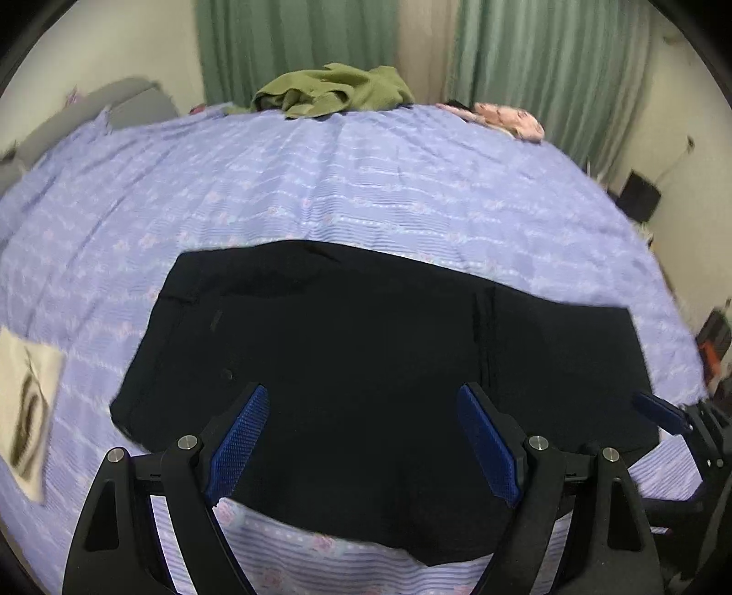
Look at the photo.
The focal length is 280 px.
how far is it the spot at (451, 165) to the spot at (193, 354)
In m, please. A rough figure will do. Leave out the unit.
0.56
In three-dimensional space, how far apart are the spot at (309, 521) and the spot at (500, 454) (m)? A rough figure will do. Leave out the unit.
0.16
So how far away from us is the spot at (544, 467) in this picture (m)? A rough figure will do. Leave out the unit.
0.06
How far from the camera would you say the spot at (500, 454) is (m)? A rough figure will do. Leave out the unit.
0.07
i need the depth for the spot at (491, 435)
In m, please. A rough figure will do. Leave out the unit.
0.08
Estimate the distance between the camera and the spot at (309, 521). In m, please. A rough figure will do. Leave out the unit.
0.16
